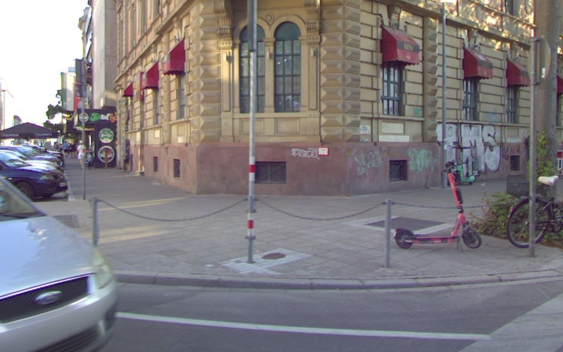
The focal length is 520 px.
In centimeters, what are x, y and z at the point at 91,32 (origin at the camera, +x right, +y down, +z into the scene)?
(-1554, -1127, 4057)

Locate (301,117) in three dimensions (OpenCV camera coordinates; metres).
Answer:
(0.49, -1.40, 13.09)

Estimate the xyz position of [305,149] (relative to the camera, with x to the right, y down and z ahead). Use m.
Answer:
(0.56, -0.63, 13.04)

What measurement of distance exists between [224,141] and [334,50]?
11.5 ft

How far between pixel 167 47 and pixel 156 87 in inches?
131

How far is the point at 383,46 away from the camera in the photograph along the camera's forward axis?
46.3 feet

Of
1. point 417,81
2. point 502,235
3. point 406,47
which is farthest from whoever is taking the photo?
point 417,81

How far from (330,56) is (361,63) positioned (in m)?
0.89

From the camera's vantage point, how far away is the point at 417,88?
1543 cm

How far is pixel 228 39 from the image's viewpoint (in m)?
13.2

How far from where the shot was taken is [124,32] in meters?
27.0

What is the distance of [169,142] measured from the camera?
16865 millimetres

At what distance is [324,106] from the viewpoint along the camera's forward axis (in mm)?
12917

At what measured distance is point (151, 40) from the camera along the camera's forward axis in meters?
19.0

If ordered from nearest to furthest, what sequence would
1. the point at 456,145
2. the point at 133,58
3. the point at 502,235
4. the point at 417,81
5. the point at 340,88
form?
the point at 502,235 → the point at 340,88 → the point at 417,81 → the point at 456,145 → the point at 133,58

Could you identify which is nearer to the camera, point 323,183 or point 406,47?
point 323,183

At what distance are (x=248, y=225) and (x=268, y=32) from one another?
20.1 feet

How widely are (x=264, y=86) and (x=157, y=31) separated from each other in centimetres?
616

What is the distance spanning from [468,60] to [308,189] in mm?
8024

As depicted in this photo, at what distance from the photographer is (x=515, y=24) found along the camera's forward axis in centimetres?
2052

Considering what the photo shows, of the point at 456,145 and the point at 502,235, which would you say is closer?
the point at 502,235

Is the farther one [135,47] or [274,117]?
[135,47]

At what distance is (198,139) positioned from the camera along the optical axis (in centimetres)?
1373
